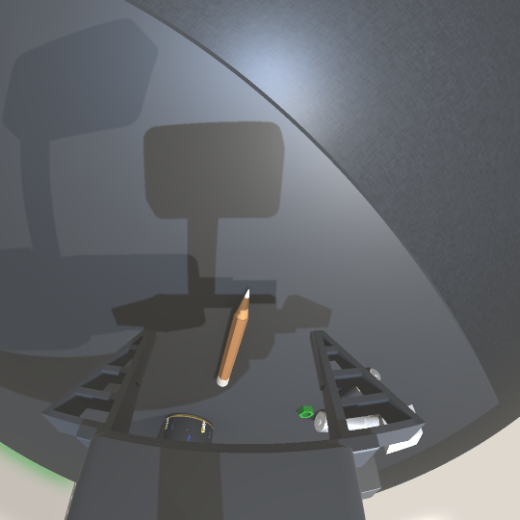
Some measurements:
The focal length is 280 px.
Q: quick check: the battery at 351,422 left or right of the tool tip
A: Right.
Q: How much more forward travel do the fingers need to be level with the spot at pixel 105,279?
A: Approximately 4.5 cm.
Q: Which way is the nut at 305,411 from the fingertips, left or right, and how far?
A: Right: 6.1 cm.
